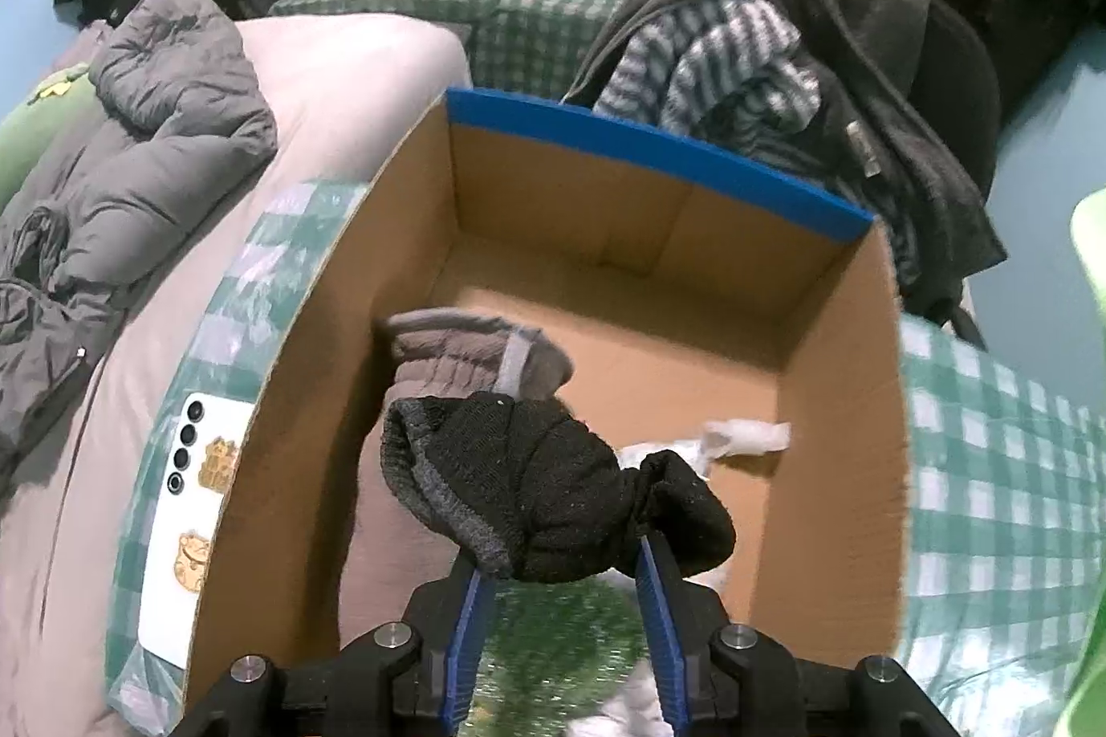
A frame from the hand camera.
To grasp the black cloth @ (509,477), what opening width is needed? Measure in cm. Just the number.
3.9
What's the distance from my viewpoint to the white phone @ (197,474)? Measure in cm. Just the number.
22.0
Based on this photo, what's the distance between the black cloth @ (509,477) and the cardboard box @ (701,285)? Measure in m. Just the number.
0.219
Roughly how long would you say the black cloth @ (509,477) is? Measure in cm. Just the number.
8.7
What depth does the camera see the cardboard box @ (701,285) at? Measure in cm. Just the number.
28.1
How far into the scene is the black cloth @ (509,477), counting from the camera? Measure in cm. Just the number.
10.5
